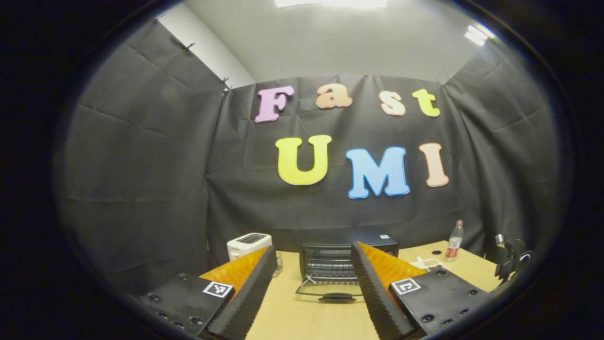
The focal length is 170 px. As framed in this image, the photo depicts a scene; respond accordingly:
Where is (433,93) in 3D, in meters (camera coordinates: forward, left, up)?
(0.975, -1.149, 0.777)

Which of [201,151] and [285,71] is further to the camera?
[285,71]

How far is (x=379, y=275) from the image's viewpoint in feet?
0.259

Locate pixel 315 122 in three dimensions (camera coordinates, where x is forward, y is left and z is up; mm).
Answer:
(1078, -89, 365)

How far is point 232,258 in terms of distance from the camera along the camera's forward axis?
21.44 inches

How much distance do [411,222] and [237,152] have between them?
121.8 centimetres

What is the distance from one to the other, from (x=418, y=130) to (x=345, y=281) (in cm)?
111.3

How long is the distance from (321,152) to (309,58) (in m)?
2.117

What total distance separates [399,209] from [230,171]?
1083mm

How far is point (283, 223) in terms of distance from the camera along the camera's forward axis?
0.928 metres

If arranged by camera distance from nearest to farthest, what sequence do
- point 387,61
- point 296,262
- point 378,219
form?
1. point 296,262
2. point 378,219
3. point 387,61

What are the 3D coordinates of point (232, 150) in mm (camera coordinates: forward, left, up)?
(1075, 483, 149)

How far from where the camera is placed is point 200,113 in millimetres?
1023

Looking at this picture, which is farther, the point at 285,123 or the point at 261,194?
the point at 285,123

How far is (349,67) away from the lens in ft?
6.805

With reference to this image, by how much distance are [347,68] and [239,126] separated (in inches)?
82.47

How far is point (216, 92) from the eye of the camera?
120.3 cm

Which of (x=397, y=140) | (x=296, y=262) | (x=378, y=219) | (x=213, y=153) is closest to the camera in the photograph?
(x=296, y=262)

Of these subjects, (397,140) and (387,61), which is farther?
(387,61)

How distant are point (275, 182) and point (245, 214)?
0.979 feet

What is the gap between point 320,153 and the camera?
3.276ft

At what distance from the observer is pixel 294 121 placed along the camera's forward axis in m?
1.110

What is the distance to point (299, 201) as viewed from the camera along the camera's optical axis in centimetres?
94.3
